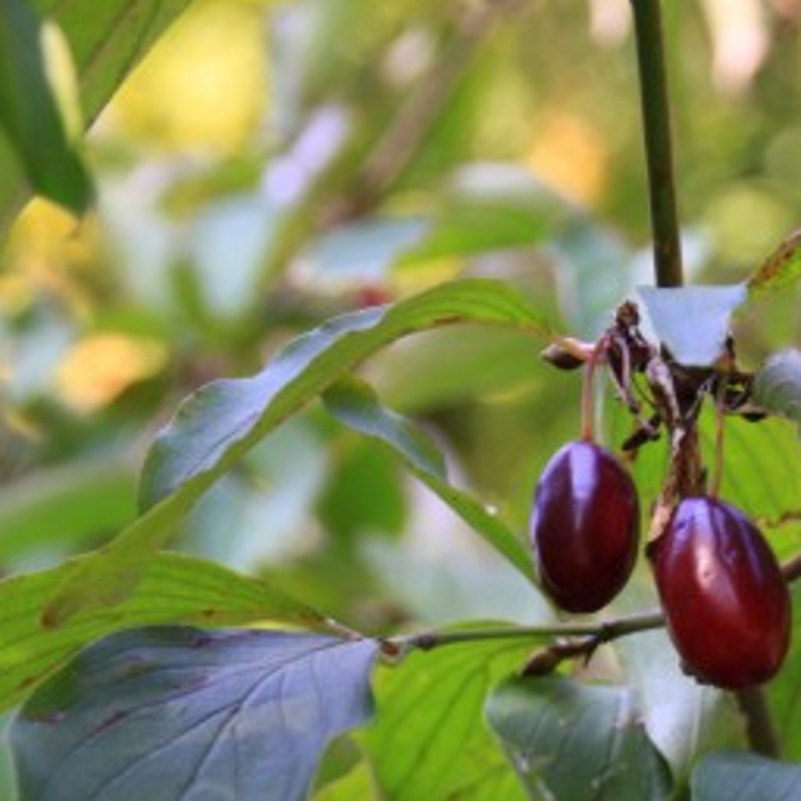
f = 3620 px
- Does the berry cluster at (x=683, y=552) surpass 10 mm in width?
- Yep
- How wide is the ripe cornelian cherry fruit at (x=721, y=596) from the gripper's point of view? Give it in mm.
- Close to 11 mm.
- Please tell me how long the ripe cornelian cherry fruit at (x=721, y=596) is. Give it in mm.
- Approximately 17 mm.
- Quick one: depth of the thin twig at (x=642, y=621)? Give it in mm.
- About 338 mm.
